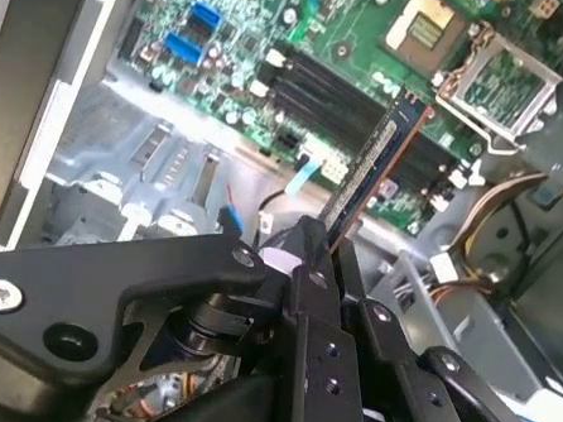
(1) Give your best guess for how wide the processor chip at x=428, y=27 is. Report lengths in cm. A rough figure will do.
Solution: A grasp on the processor chip at x=428, y=27 requires a jaw opening of about 4 cm.
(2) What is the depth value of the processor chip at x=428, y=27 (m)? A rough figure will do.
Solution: The processor chip at x=428, y=27 lies at roughly 0.32 m from the camera.
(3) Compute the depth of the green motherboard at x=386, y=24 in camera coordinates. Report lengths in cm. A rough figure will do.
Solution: Seen from the camera, the green motherboard at x=386, y=24 lies at a depth of 31 cm.
